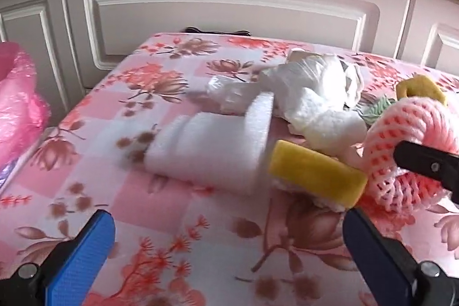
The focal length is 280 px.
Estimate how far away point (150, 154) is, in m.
0.207
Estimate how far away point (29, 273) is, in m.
0.062
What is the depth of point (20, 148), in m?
0.217
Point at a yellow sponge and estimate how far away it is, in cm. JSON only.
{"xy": [326, 178], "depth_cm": 16.9}
